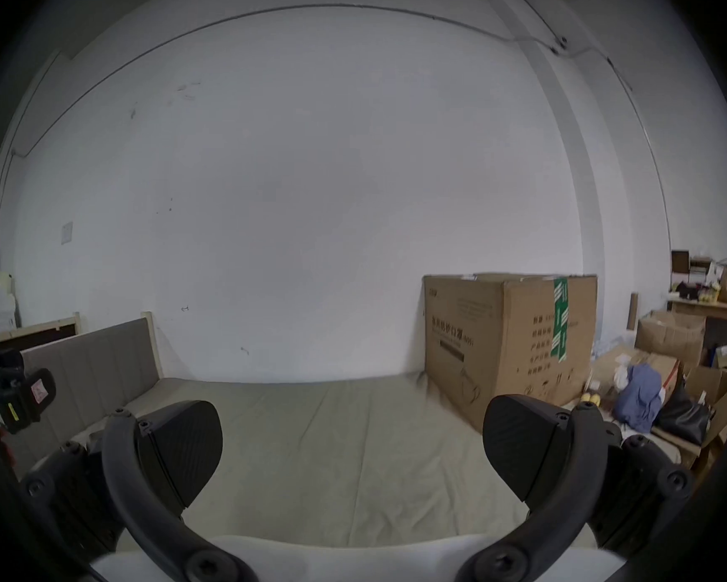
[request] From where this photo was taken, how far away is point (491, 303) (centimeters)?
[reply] approx. 63.3 cm
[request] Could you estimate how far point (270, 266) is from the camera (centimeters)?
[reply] approx. 107.5 cm
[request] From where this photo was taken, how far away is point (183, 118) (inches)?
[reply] approx. 35.6 in
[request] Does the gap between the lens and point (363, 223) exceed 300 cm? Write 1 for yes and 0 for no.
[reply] 0
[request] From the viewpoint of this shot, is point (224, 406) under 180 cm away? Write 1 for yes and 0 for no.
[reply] 1
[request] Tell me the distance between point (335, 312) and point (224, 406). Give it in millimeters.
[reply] approx. 676 mm
